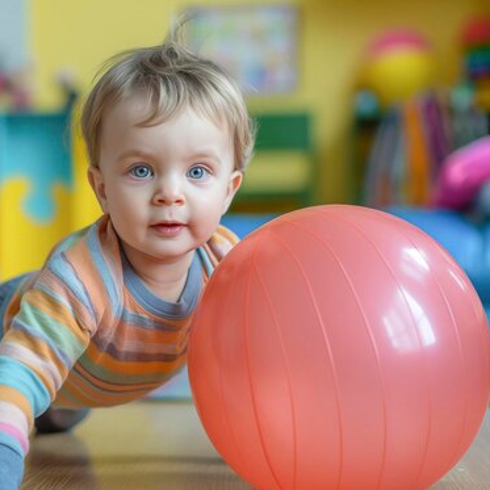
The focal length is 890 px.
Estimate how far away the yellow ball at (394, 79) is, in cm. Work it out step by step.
Edges: (364, 73), (432, 73)
Real size ≈ 37.0 cm
Size in pixels = 432 − 364 = 68 px
Distance from the camera = focal length × real size / size in pixels = 890 × 37.0 / 68 = 484.3 cm
